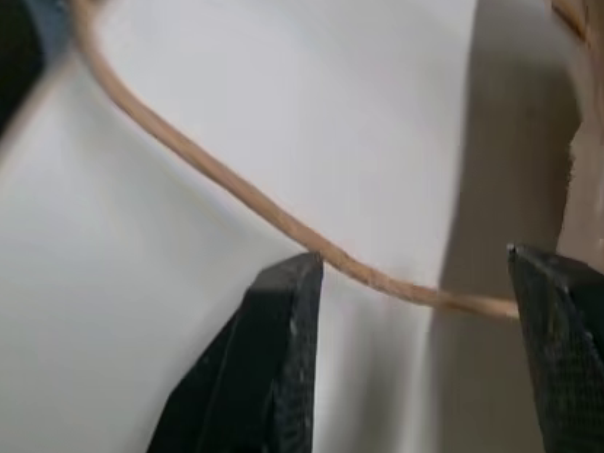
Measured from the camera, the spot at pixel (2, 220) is 0.107 metres away.
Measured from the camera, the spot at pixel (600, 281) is 0.075 metres away.
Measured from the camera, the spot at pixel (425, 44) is 0.164 metres away.
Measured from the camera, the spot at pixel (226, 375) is 0.070 metres away.
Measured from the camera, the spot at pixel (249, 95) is 0.132 metres away.
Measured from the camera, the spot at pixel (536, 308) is 0.088 metres away.
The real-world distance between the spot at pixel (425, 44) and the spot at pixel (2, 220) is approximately 0.118 metres.
